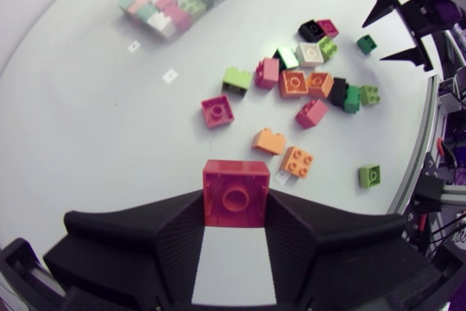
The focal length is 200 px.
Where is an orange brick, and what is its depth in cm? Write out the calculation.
Pixel: (297, 161)
Edges: (291, 173), (303, 150)
Size in the image = √((303 − 291)² + (173 − 150)²) = 26 px
Real size ≈ 3.1 cm
Distance = focal length × real size / size in the image = 200 × 3.1 / 26 = 23.8 cm
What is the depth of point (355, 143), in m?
0.26
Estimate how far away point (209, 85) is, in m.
0.25
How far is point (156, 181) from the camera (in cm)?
22.6
